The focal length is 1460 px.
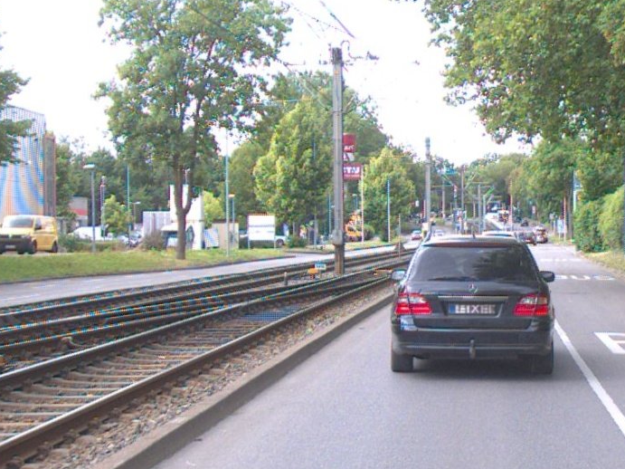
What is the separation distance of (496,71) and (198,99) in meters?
37.3

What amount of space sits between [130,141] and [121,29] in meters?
5.59

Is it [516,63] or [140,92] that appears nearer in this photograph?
[516,63]

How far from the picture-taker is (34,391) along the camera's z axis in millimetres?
14636

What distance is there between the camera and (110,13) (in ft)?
248

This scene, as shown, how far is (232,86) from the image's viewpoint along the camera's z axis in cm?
7375

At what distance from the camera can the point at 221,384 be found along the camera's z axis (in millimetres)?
13831

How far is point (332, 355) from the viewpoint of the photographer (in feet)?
59.2

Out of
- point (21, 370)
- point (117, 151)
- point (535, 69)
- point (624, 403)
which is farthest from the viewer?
point (117, 151)

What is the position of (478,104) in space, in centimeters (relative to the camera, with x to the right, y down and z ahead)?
(490, -365, 4287)

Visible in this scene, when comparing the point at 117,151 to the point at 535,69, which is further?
the point at 117,151

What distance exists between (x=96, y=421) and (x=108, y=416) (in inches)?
21.1

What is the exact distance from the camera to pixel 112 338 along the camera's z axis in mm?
21042

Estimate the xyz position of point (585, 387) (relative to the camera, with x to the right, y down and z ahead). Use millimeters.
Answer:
(2723, 1459, 14398)

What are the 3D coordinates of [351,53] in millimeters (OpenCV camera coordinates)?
(1387, -6030, 51404)

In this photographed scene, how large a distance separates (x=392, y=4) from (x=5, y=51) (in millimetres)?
24039

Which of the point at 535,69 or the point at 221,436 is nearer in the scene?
the point at 221,436

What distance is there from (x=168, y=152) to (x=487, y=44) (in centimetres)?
3966

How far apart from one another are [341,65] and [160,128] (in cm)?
2461

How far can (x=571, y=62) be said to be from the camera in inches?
1555

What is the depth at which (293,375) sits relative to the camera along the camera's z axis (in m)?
15.6

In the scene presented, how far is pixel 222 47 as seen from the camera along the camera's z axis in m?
75.2

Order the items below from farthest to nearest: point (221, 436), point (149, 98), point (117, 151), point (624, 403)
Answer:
point (149, 98)
point (117, 151)
point (624, 403)
point (221, 436)
